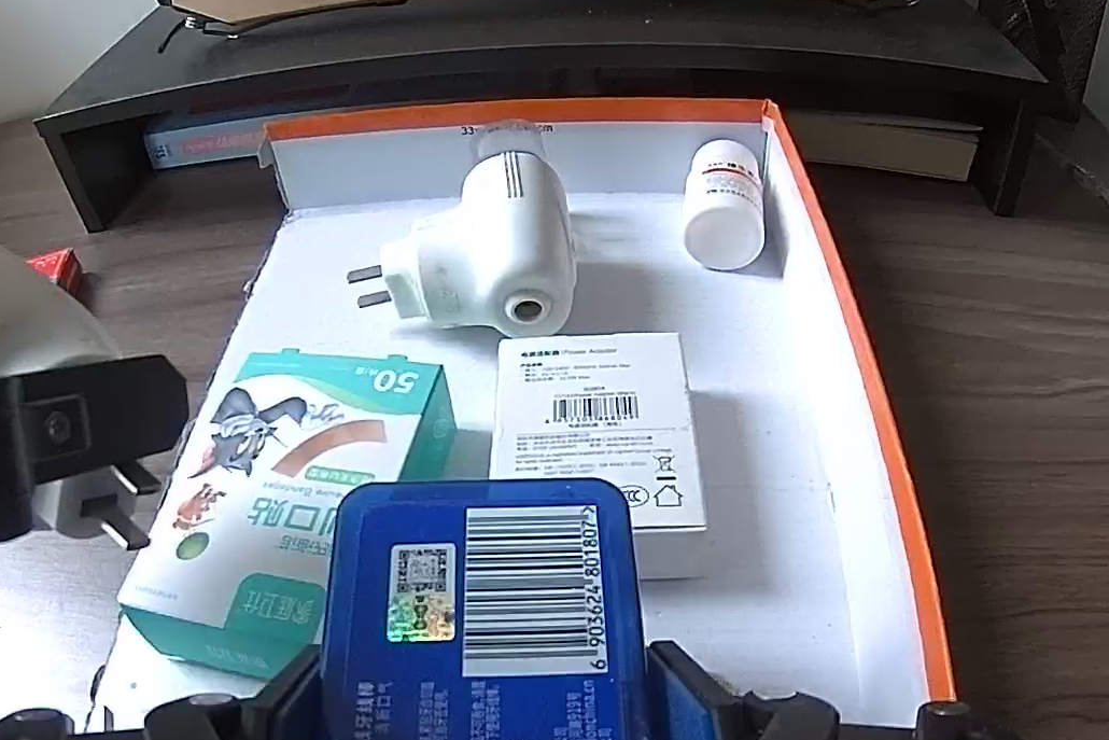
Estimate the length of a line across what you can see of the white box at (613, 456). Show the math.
Real size ≈ 5.8 cm
Edges: (490, 461), (696, 454)
Size in pixels = √((696 − 490)² + (461 − 454)²) = 206 px
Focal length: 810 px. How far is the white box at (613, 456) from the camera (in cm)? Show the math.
Distance from the camera = focal length × real size / size in pixels = 810 × 5.8 / 206 = 22.8 cm
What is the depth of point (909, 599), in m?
0.167
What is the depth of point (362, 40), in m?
0.326
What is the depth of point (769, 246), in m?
0.308
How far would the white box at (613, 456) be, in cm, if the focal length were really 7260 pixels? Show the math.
Distance from the camera = focal length × real size / size in pixels = 7260 × 5.8 / 206 = 204.4 cm
